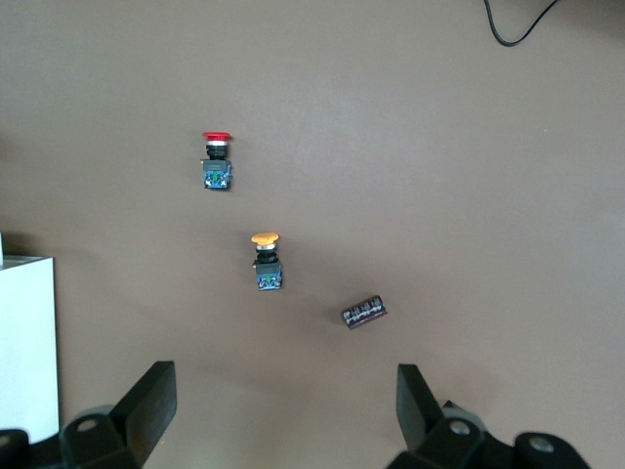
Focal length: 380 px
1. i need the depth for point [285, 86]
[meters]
about 0.534 meters
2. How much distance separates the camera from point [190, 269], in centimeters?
about 57.5 centimeters
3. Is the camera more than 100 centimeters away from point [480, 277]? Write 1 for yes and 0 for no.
0
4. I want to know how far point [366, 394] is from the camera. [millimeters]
about 600 millimeters
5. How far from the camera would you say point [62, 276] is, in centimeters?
about 57.9 centimeters
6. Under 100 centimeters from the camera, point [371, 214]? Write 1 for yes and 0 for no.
1
